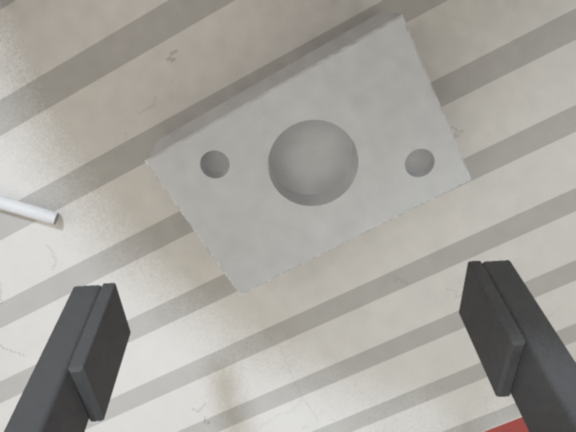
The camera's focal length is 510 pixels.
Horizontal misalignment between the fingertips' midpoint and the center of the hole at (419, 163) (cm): 4 cm
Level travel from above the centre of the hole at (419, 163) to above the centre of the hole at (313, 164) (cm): 3 cm
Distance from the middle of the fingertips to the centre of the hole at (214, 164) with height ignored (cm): 2 cm
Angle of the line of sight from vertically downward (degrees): 25°
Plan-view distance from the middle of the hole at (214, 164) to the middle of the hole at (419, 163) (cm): 5 cm
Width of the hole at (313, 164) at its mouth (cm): 2 cm
